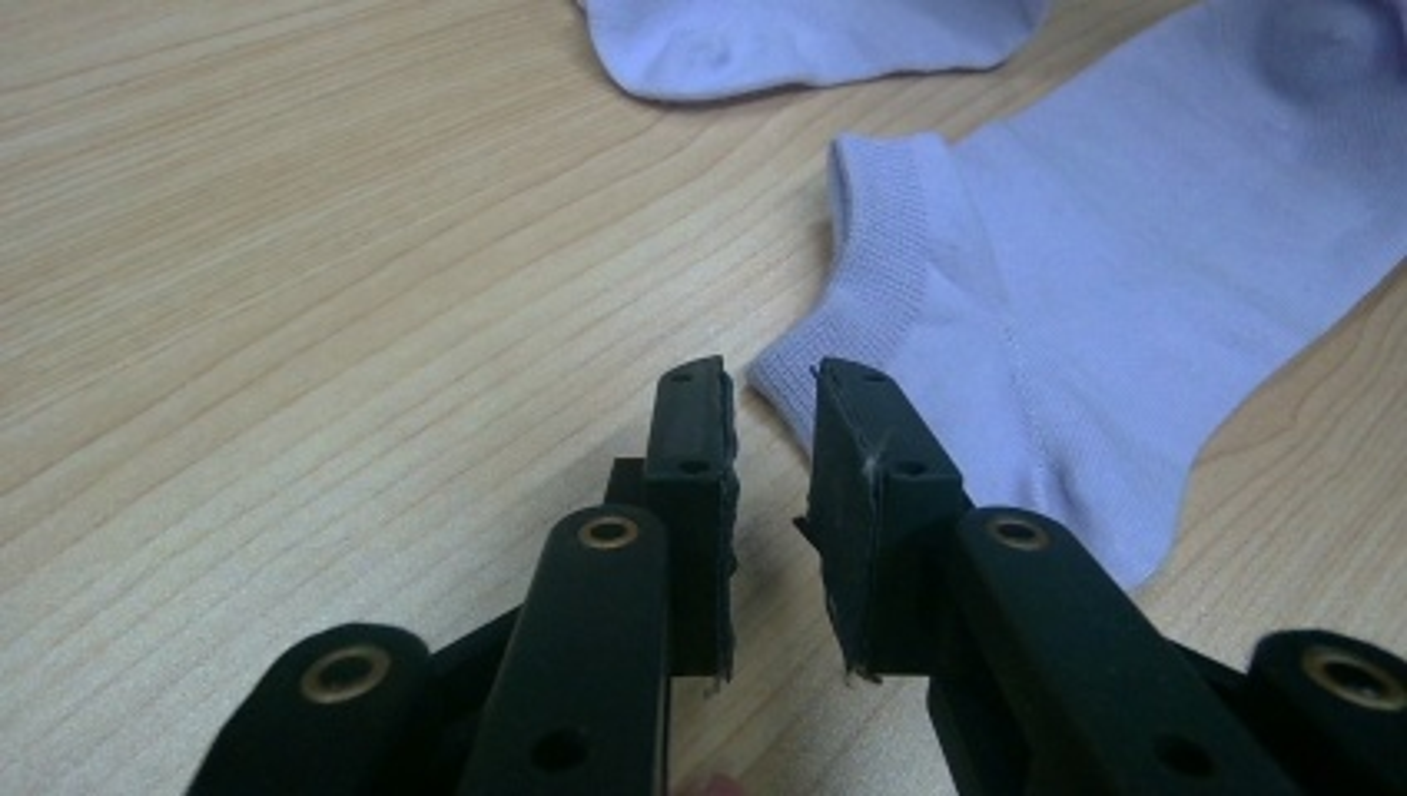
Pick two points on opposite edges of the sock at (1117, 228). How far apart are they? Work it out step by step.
Actual size ~ 9.6 cm
Edges: (914, 138), (1333, 324)
Size in pixels = sqrt((1333 - 914)**2 + (324 - 138)**2) = 458 px
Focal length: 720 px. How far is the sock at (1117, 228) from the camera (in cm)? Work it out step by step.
Distance = focal length * actual size / size in pixels = 720 * 9.6 / 458 = 15.1 cm
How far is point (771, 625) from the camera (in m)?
0.114
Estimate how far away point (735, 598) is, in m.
0.116
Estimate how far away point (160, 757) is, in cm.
9.9
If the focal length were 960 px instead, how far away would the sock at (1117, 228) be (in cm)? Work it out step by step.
Distance = focal length * actual size / size in pixels = 960 * 9.6 / 458 = 20.1 cm
